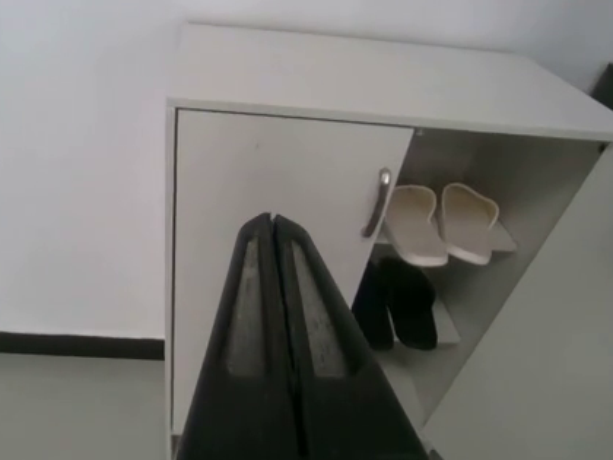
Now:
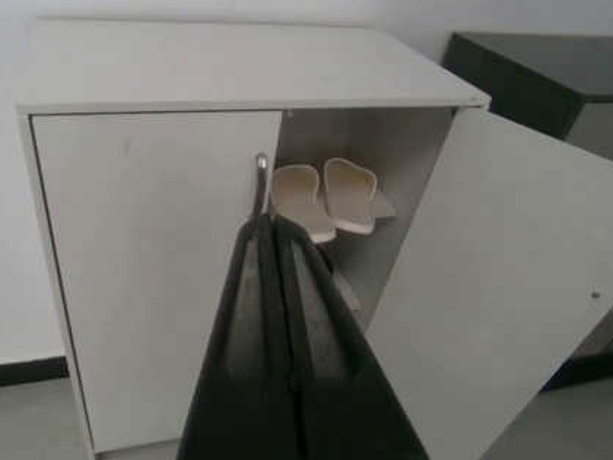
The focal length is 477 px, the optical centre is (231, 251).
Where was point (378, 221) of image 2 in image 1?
[495, 253]
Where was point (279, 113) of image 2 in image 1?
[410, 130]
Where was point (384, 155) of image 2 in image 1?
[512, 186]
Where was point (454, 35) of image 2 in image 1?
[610, 67]
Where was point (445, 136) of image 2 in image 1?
[588, 173]
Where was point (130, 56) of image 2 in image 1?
[269, 63]
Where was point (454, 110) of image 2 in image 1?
[603, 146]
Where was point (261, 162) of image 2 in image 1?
[384, 178]
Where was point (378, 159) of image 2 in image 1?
[505, 190]
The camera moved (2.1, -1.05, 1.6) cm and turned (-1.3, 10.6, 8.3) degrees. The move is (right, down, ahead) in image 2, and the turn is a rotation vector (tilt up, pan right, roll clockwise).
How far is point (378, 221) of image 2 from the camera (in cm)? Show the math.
In image 1: (495, 253)
Lens distortion: small
Corrected for the turn = (495, 253) rotated by (1.3, -10.6, -8.3) degrees = (387, 213)
Shift in x = 387 - 378 = 9 px, too small to triangulate
Estimated depth ≈ 72.2 cm
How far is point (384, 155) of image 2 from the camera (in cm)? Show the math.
In image 1: (512, 186)
Lens distortion: small
Corrected for the turn = (512, 186) rotated by (1.3, -10.6, -8.3) degrees = (393, 150)
Shift in x = 393 - 384 = 9 px, too small to triangulate
Estimated depth ≈ 69.4 cm
